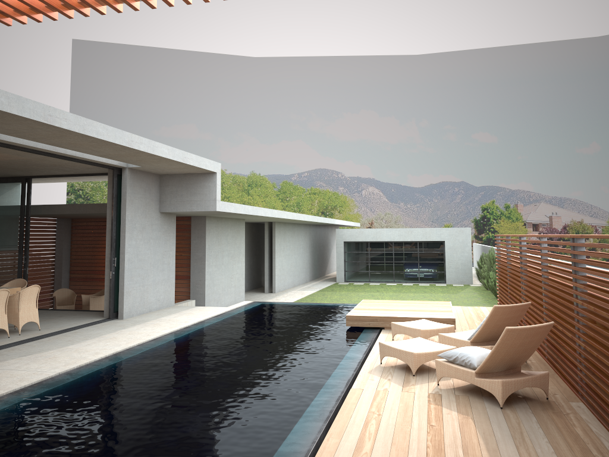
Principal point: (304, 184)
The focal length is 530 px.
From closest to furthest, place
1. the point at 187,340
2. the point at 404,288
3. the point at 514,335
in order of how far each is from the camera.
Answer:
the point at 514,335
the point at 187,340
the point at 404,288

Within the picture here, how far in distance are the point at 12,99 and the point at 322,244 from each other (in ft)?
84.8

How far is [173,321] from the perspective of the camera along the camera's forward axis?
10.9m

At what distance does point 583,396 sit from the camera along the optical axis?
5.60 m

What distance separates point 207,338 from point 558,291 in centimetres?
563

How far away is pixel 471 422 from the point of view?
493cm

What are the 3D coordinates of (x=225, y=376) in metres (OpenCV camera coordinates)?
(-1.00, 2.42, 6.60)

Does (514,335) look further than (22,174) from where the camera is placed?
No

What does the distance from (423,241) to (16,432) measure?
2354 centimetres

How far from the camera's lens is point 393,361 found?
732 centimetres

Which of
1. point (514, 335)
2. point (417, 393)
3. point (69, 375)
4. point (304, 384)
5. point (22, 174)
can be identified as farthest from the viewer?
point (22, 174)

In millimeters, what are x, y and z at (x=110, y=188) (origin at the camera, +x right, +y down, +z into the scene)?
(-4261, 100, 11568)

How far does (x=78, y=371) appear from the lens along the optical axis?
6948mm

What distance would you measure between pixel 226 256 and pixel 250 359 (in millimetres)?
9534

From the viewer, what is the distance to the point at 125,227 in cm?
1139

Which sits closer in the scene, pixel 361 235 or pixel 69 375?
pixel 69 375

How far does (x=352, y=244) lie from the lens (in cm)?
2753

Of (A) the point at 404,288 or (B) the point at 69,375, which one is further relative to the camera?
(A) the point at 404,288

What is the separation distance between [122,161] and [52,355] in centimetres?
410

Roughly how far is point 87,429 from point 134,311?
7059 millimetres

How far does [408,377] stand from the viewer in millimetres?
6492

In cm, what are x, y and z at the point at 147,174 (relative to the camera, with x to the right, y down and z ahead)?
(-369, -23, 1232)

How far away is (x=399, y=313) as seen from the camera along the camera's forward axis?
10.1 meters
